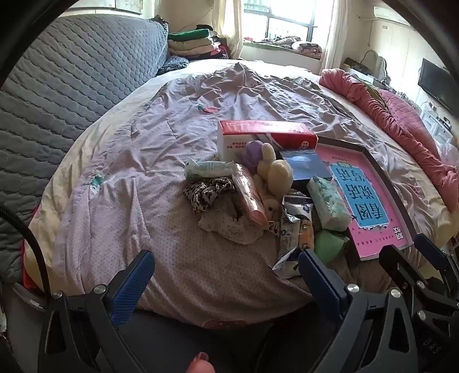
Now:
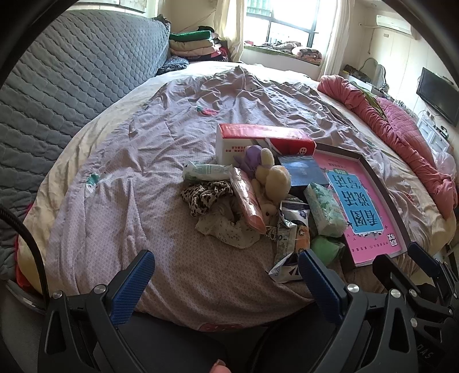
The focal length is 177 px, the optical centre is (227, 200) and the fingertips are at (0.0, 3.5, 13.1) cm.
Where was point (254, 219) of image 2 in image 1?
[256, 214]
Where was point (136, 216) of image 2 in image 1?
[140, 216]
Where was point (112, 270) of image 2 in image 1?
[117, 269]
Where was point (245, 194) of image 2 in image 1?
[247, 189]
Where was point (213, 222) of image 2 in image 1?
[216, 218]
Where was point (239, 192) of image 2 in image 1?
[240, 188]
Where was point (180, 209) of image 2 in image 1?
[183, 207]
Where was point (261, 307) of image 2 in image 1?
[265, 303]
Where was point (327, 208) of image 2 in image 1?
[331, 201]
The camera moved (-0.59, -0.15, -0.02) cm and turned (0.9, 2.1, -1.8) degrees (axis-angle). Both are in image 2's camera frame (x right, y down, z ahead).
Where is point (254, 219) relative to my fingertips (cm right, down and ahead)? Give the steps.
Same point in image 1: (256, 214)
Lens distortion: small
Corrected for the turn = (256, 214) rotated by (-0.9, -2.1, 1.8) degrees = (249, 218)
Disparity in x = 249 − 254 = -5 px, too small to triangulate
Estimated depth ≈ 19.3 cm
Right of the camera = (x − centre x) × depth ÷ focal length = (254 − 227) × 19.3 ÷ 177 = 2.9 cm
Down from the camera = (y − centre y) × depth ÷ focal length = (219 − 200) × 19.3 ÷ 177 = 2.1 cm
Offset = (right, down, depth) − fingertips = (2.9, 2.1, 19.3) − (0.0, 3.5, 13.1) = (2.9, -1.4, 6.2) cm
Would the fingertips close on that exact spot? no
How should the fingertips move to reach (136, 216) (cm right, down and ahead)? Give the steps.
Same point in image 1: (140, 216)
Lens distortion: too large to triangulate
Estimated depth ≈ 23.9 cm
Right of the camera ≈ -13.6 cm
Down from the camera ≈ 2.4 cm
Offset = (right, down, depth) − fingertips = (-13.6, 2.4, 23.9) − (0.0, 3.5, 13.1) = (-13.6, -1.1, 10.8) cm
Would the fingertips close on that exact spot? no
